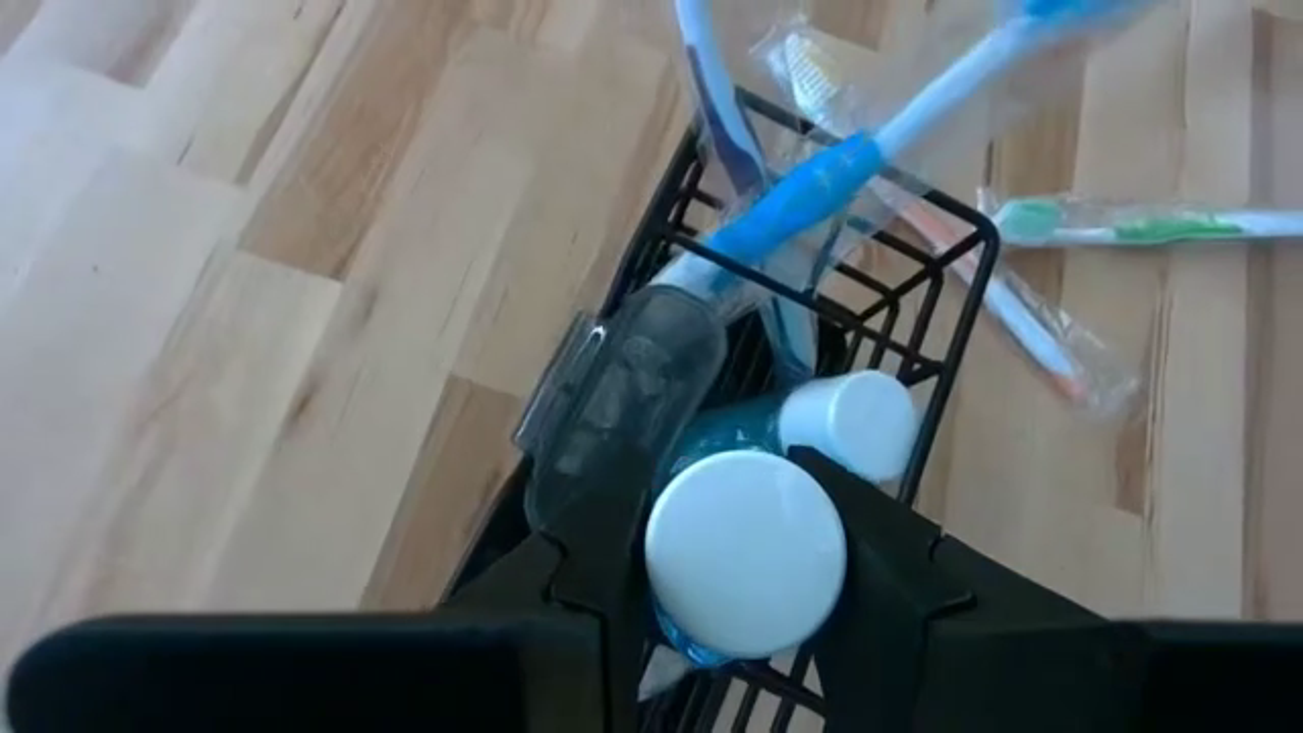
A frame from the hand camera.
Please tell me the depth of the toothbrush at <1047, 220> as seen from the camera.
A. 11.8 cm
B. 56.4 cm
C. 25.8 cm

C.

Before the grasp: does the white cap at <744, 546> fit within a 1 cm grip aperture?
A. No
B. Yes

A.

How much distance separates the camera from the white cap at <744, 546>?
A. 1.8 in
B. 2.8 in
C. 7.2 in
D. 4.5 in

B.

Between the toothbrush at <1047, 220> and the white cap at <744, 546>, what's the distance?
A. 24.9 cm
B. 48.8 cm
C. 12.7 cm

A.

